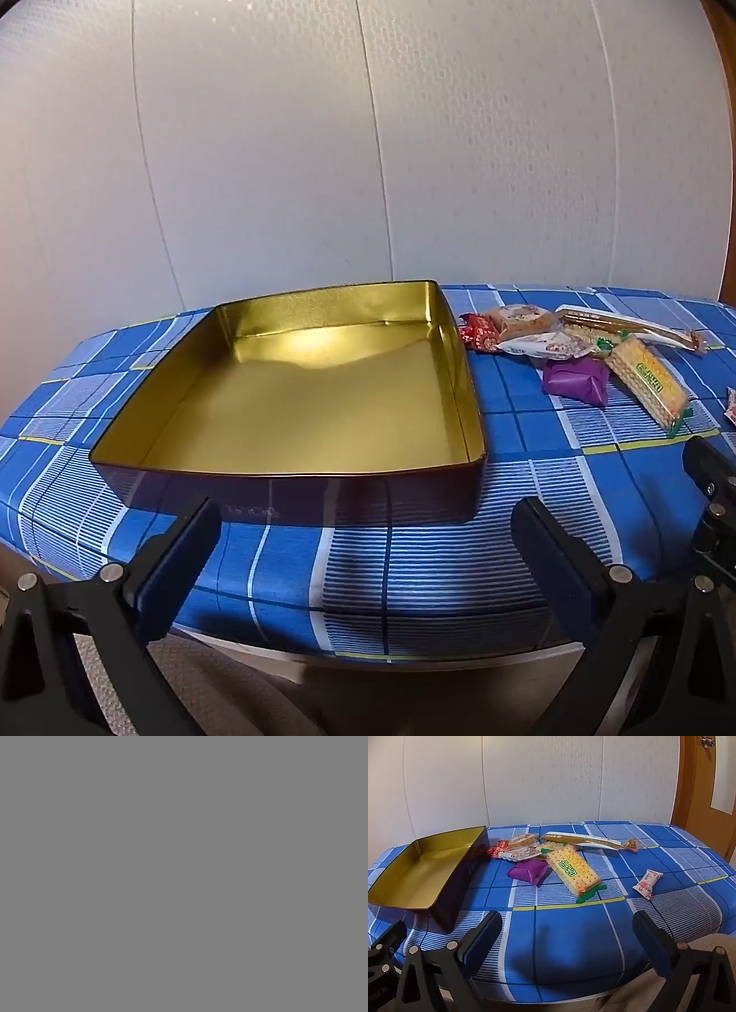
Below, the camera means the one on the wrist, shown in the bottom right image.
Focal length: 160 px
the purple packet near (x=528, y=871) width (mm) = 39
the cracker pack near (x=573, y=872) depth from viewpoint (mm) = 244
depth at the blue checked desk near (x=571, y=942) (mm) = 172
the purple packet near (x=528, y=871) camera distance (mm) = 246
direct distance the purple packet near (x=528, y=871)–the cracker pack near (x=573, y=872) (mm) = 71
